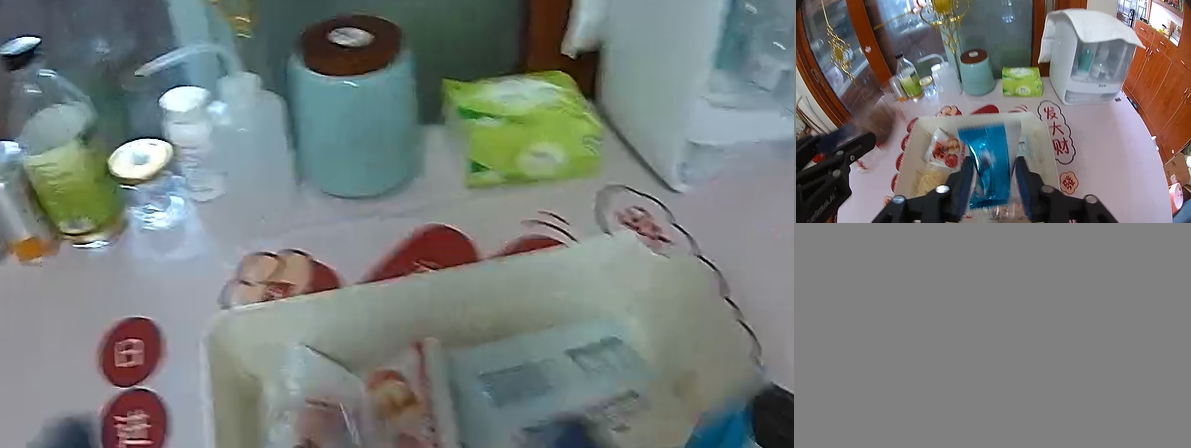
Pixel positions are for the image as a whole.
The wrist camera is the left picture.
### What is the real-world size of the teal canister located at x=350, y=108 at its longest?
15.7 centimeters

### How wide is the teal canister located at x=350, y=108, for grasping purposes?
10.6 centimeters

### Which one is less deep in the scene, the white dispenser located at x=719, y=20 or the green tissue box located at x=519, y=127?
the white dispenser

### What is the distance between the camera and the teal canister located at x=350, y=108?
45.0 centimeters

